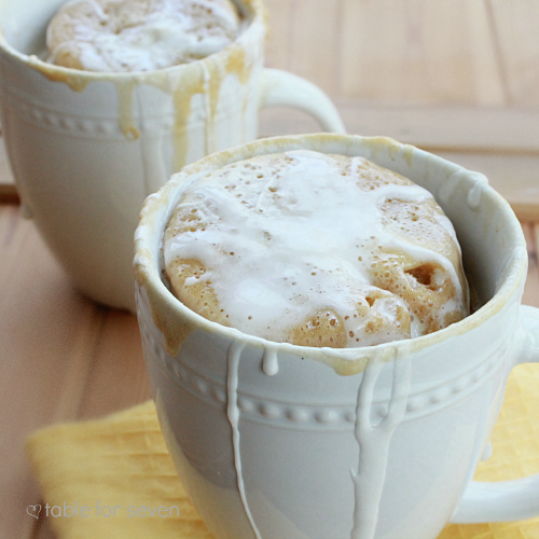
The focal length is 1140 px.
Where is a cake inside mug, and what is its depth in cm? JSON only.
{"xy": [316, 251], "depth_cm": 27.0}
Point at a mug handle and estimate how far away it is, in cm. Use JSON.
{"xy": [300, 98], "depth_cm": 38.8}
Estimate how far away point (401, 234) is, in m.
0.280
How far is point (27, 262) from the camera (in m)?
0.418
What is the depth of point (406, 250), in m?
0.273
